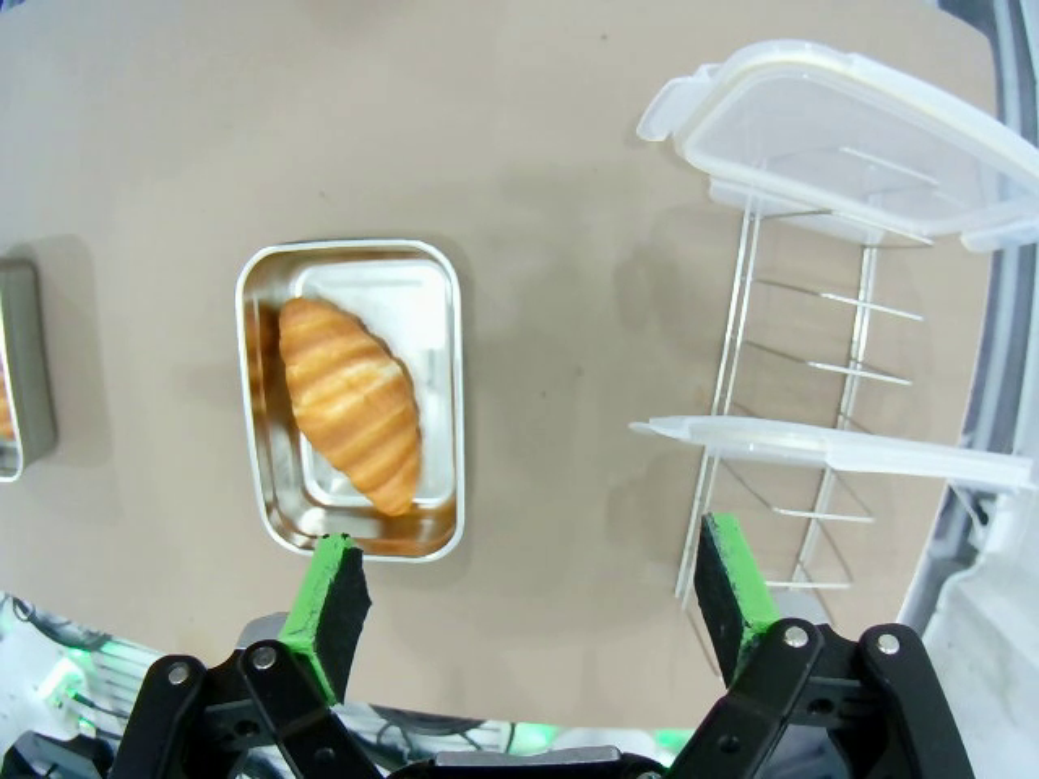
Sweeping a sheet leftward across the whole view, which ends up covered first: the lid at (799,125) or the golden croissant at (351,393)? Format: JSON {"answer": "the lid"}
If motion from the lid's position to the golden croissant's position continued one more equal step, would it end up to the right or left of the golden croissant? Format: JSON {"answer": "left"}
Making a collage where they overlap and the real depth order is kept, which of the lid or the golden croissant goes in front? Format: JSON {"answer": "the lid"}
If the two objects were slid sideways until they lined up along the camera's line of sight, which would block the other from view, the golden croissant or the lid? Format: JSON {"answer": "the lid"}
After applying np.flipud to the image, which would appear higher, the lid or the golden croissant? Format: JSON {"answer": "the golden croissant"}
